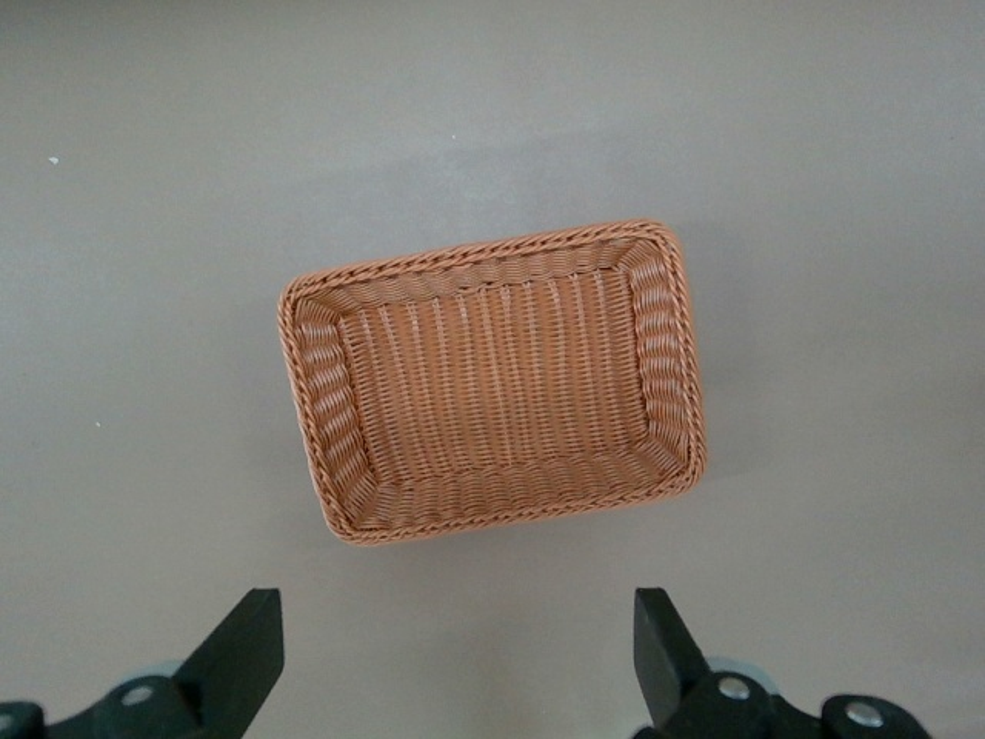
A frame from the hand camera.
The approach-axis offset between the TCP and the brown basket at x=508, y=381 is 16 inches.
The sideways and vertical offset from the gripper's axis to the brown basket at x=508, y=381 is 1 inch right and 1 inch up.
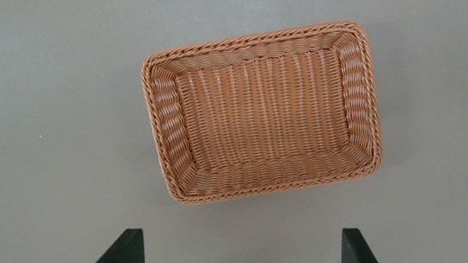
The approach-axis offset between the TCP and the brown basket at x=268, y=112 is 16 inches.
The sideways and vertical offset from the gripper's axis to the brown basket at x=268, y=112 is 1 inch right and 1 inch up.
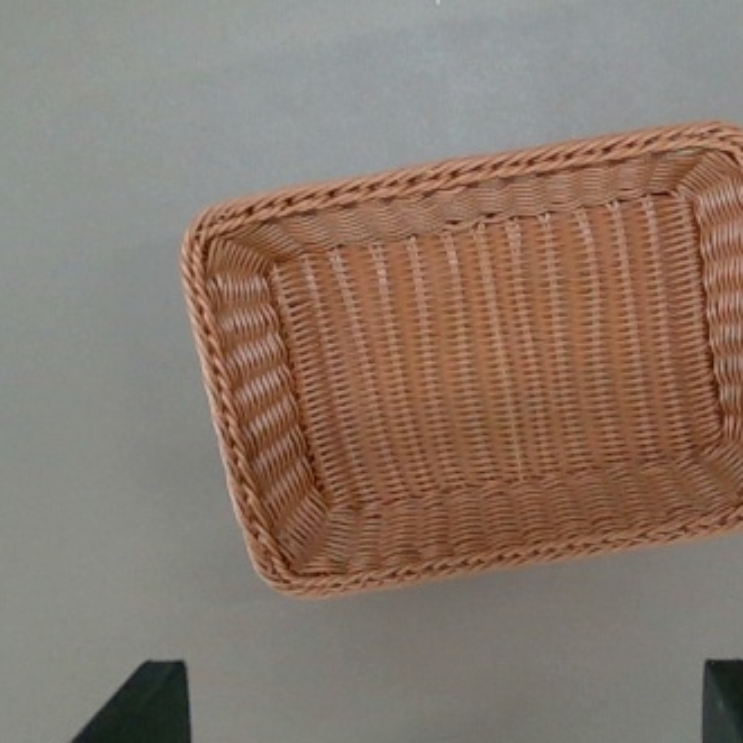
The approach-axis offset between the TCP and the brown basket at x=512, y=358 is 16 inches.
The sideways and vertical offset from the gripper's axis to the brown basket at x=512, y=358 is 1 inch right and 1 inch up.
